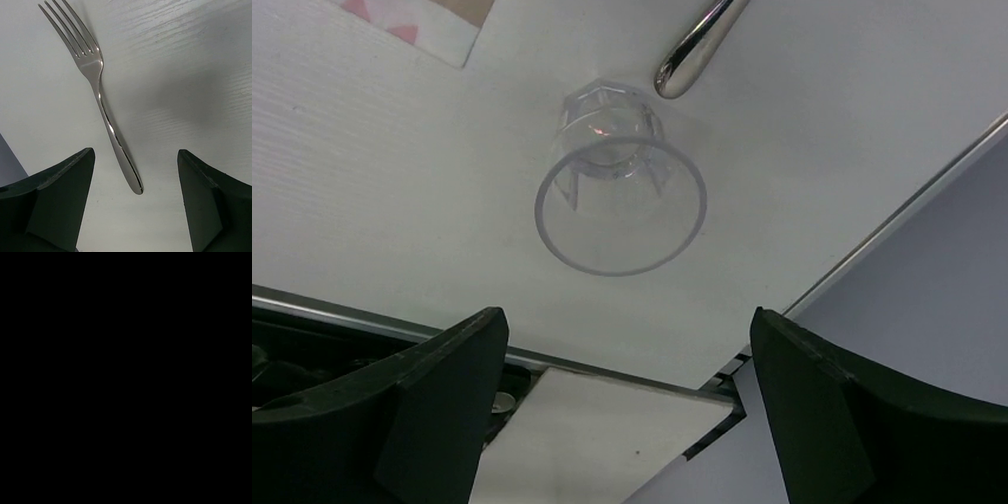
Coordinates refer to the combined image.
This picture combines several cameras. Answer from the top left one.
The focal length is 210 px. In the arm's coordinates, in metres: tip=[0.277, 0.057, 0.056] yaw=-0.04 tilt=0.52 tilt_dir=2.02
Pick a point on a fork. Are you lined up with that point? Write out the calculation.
Fork: at (90, 65)
Going straight down, the gripper lands at: (148, 129)
Gap right in the image ≈ -0.051 m
Gap up in the image ≈ 0.054 m
Image right, in the arm's axes = (cos(yaw), sin(yaw)) = (cos(-0.04), sin(-0.04)) = (0.999, -0.040)
Image up, in the arm's axes = (-sin(yaw), cos(yaw)) = (0.040, 0.999)
Move = gap right · image right + gap up · image up = -0.051 · (0.999, -0.040) + 0.054 · (0.040, 0.999) = (-0.049, 0.056) m
New position = tip + move = (0.277, 0.057) + (-0.049, 0.056) = (0.228, 0.113) m
Distance to move = √((-0.049)² + 0.056²) = 0.074 m
Lined up (within 0.02 m)? 0.074 ≥ 0.02, so no
